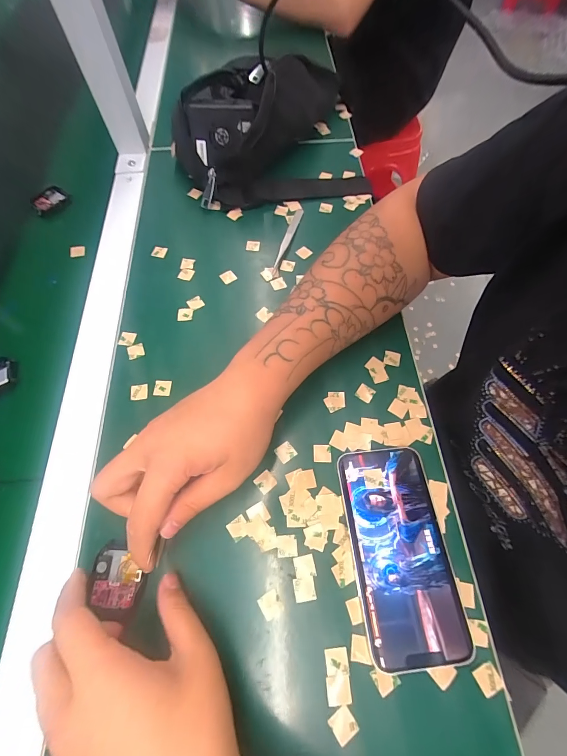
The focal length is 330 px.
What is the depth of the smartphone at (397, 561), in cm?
25.3
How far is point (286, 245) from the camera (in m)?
0.390
